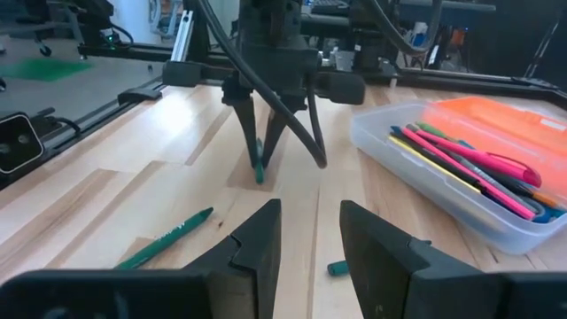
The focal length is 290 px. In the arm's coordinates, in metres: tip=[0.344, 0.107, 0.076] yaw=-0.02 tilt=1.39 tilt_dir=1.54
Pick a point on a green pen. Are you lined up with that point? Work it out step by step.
Green pen: pixel (164, 242)
Going straight down, the gripper lands: below the picture
Offset right in the picture ≈ -0.089 m
Offset up in the picture ≈ 0.063 m
Picture right, in the arm's axes = (cos(yaw), sin(yaw)) = (cos(-0.02), sin(-0.02)) = (1.000, -0.020)
Picture up, in the arm's axes = (-sin(yaw), cos(yaw)) = (0.020, 1.000)
Move = offset right * picture right + offset up * picture up = -0.089 * (1.000, -0.020) + 0.063 * (0.020, 1.000) = (-0.088, 0.065) m
New position = tip + move = (0.344, 0.107) + (-0.088, 0.065) = (0.256, 0.172) m
Distance to move = sqrt((-0.088)^2 + 0.065^2) = 0.109 m
Lined up (within 0.02 m)? 0.109 >= 0.02, so no
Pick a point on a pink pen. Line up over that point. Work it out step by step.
Pink pen: pixel (518, 171)
Going straight down, the gripper lands: below the picture
Offset right in the picture ≈ 0.212 m
Offset up in the picture ≈ 0.139 m
Picture right, in the arm's axes = (cos(yaw), sin(yaw)) = (cos(-0.02), sin(-0.02)) = (1.000, -0.020)
Picture up, in the arm's axes = (-sin(yaw), cos(yaw)) = (0.020, 1.000)
Move = offset right * picture right + offset up * picture up = 0.212 * (1.000, -0.020) + 0.139 * (0.020, 1.000) = (0.215, 0.135) m
New position = tip + move = (0.344, 0.107) + (0.215, 0.135) = (0.559, 0.242) m
Distance to move = sqrt(0.215^2 + 0.135^2) = 0.254 m
Lined up before the move (within 0.02 m)? 0.254 >= 0.02, so no
